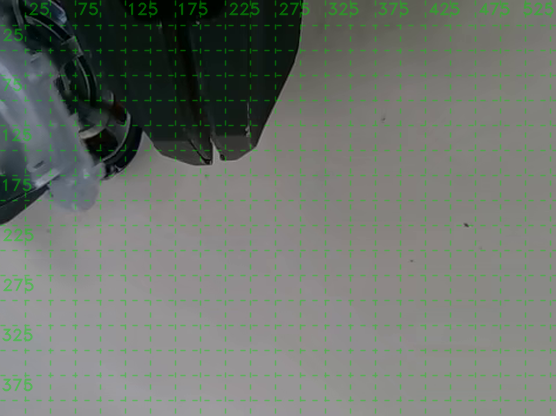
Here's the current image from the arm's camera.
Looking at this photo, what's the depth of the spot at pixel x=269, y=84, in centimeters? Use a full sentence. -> The distance from the camera to the spot at pixel x=269, y=84 is 7.3 cm.
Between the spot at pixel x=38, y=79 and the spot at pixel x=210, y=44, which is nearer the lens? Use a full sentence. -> Comparing the spot at pixel x=210, y=44 and the spot at pixel x=38, y=79, the smaller distance from the camera belongs to the spot at pixel x=210, y=44.
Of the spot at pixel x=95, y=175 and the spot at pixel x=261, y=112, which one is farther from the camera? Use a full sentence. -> When the spot at pixel x=261, y=112 and the spot at pixel x=95, y=175 are compared by camera distance, the farther is the spot at pixel x=95, y=175.
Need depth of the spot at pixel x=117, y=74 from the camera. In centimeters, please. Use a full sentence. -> The spot at pixel x=117, y=74 lies at roughly 6.6 cm from the camera.
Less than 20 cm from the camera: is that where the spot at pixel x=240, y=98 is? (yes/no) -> Yes.
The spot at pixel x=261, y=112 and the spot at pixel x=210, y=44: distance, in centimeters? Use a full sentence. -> The real-world distance between the spot at pixel x=261, y=112 and the spot at pixel x=210, y=44 is approximately 1.9 cm.
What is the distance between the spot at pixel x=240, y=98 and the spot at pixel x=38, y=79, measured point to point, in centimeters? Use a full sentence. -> As the crow flies, the spot at pixel x=240, y=98 to the spot at pixel x=38, y=79 is 7.9 cm.
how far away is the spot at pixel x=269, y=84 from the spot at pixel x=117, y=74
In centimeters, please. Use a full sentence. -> The direct distance between the spot at pixel x=117, y=74 and the spot at pixel x=269, y=84 works out to 2.3 cm.
